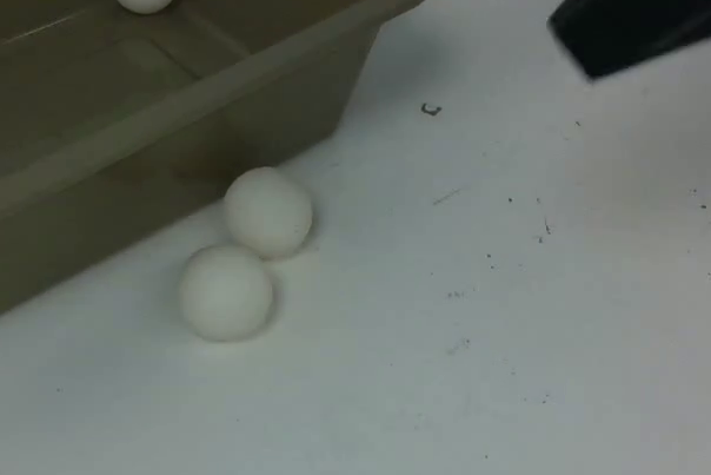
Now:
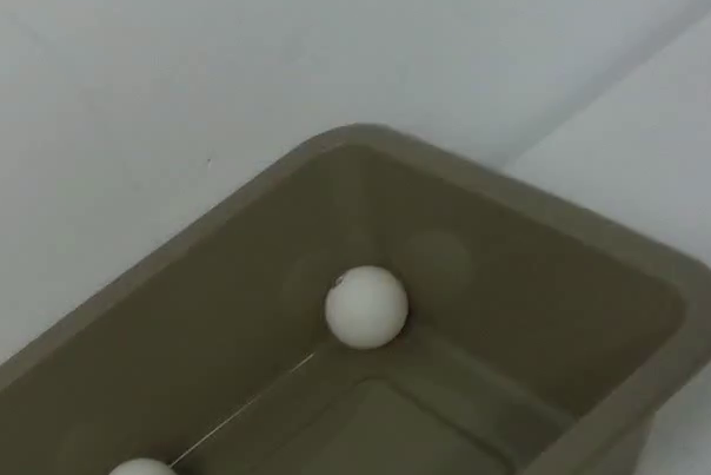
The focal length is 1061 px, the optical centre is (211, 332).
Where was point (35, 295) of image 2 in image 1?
out of view
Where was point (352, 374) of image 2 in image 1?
[121, 31]
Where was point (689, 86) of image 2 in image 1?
out of view
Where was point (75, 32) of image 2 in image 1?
out of view
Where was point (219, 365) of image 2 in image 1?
out of view
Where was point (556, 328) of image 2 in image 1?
out of view
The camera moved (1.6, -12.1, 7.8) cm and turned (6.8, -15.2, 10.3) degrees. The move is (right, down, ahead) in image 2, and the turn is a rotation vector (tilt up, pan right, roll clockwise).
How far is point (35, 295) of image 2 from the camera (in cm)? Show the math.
Same point in image 1: out of view, so can't triangulate
Depth by eye ≈ 47.1 cm
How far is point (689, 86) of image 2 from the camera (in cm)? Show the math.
Same point in image 1: out of view, so can't triangulate
Depth by eye ≈ 63.4 cm
